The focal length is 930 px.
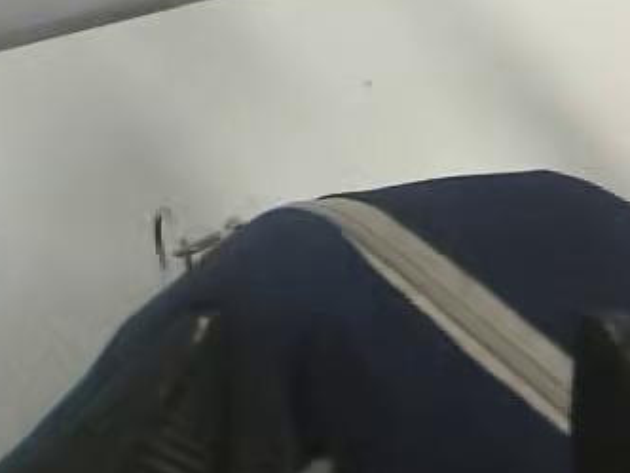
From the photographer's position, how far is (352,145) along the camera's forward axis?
0.41m

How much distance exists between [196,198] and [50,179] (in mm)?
55

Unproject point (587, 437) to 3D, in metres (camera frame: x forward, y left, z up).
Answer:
(0.111, -0.032, -0.023)

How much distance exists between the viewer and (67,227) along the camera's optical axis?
13.90 inches

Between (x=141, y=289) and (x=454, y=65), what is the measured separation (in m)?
0.19

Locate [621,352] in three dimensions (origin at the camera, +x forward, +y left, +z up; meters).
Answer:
(0.103, -0.033, -0.013)

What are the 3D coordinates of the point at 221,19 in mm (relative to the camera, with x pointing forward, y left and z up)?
(422, 43, 99)

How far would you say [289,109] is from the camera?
40.9cm

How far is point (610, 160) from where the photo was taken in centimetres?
45.7

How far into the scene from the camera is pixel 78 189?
0.36 meters

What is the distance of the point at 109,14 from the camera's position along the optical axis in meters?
0.47

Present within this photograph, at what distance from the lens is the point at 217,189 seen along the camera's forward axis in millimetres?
381

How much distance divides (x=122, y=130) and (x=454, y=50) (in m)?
0.17

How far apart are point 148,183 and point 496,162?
0.16 meters

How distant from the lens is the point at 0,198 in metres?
0.35

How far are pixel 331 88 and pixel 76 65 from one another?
110mm

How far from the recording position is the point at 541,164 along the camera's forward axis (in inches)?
17.30

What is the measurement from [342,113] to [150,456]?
1.102 feet
